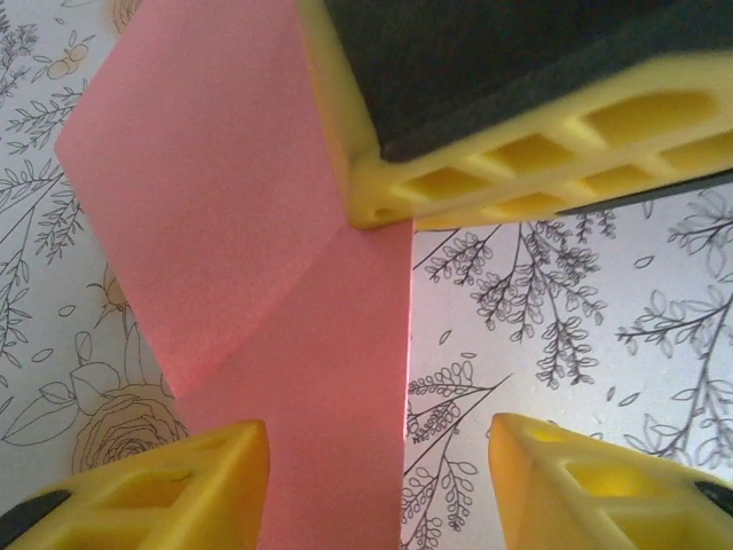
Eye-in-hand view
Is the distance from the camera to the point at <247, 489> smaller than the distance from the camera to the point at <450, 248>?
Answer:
Yes
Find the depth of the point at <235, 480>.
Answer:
Estimated at 75 millimeters.
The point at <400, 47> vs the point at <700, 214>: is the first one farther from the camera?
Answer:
No
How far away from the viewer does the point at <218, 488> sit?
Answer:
Estimated at 67 millimeters.
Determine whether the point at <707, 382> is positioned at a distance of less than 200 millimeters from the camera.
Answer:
Yes
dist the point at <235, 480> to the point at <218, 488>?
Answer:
Looks like 8 millimeters.
